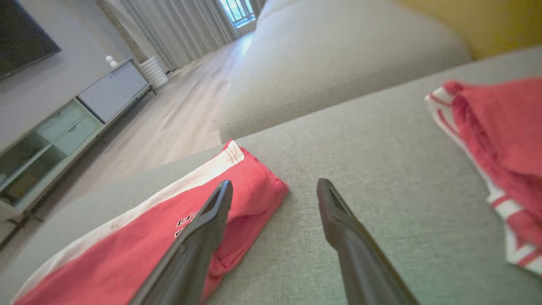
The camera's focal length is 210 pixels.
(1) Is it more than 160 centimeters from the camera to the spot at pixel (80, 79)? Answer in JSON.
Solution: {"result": true}
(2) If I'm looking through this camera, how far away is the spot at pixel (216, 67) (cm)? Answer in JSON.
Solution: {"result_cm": 243.1}
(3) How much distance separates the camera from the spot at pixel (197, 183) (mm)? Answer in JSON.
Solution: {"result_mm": 257}
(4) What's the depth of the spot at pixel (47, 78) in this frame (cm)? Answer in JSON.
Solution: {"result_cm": 187.5}
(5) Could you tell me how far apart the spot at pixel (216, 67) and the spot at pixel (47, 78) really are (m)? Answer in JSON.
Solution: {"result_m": 1.624}
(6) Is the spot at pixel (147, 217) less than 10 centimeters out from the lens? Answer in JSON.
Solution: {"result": false}
